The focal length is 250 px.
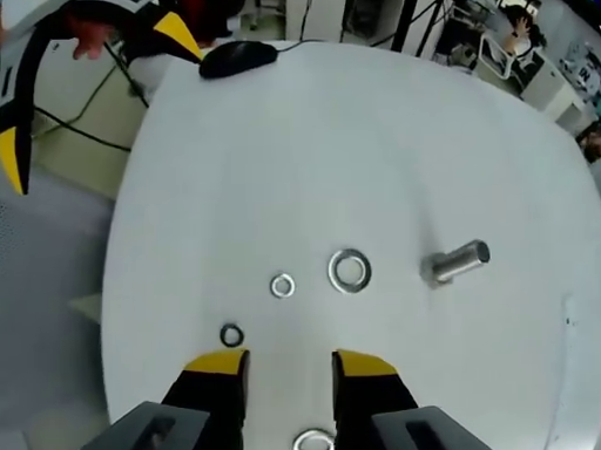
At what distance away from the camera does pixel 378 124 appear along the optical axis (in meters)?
0.258

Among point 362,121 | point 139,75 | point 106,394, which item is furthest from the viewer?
point 139,75

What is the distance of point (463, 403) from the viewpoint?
0.490 feet

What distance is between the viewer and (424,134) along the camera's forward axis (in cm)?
26.2

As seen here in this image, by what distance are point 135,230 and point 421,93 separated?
0.400m

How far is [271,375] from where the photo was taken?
0.158m

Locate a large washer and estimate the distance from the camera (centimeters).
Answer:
[315, 447], 13.5 centimeters

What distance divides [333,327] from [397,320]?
0.053 meters

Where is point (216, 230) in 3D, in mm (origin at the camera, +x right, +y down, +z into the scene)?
(-69, 4, 198)

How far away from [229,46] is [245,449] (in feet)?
1.443

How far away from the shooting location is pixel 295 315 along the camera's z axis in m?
0.177

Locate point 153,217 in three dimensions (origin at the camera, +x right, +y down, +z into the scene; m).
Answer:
(-0.133, -0.009, 0.199)

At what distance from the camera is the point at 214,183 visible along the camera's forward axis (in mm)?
215

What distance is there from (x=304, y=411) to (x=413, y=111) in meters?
0.345

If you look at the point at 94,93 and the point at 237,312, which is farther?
the point at 94,93

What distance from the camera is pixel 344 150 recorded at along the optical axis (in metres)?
0.238

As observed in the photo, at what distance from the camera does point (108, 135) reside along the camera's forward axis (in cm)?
108.0
